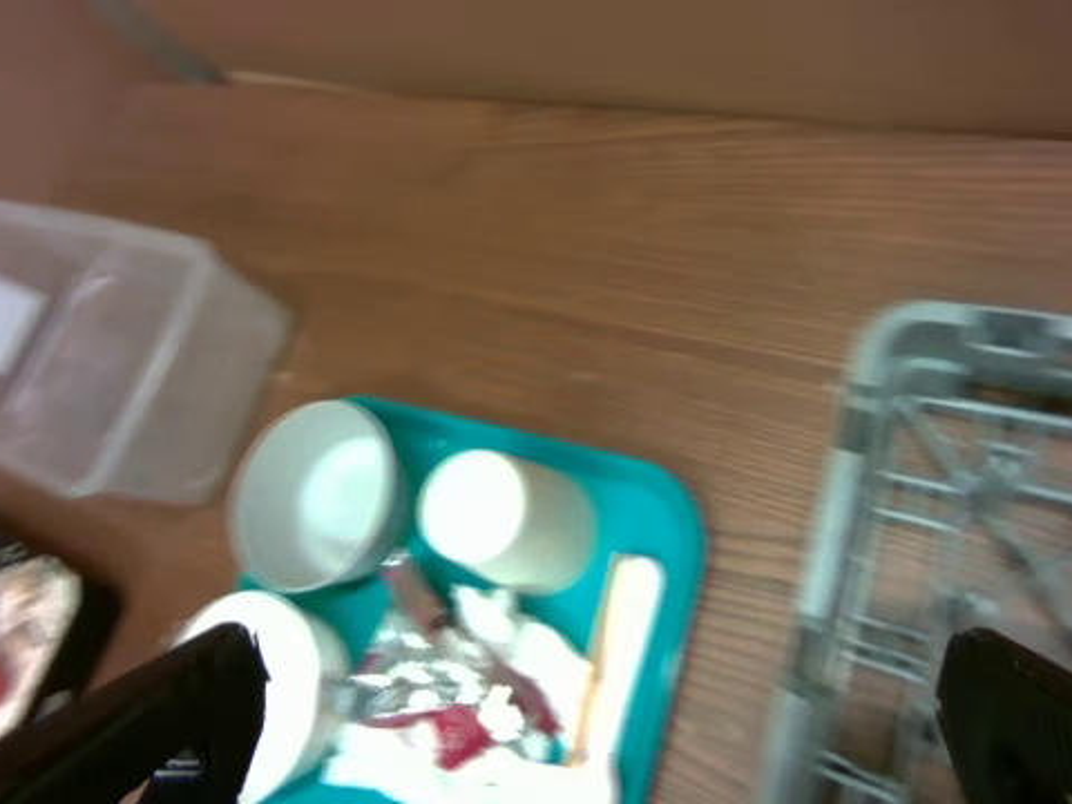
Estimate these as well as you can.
### How broad is the small white cup at <505, 510>?
6.2 centimetres.

### Who's closer to the camera, the small white cup at <505, 510> or the teal tray?
The small white cup.

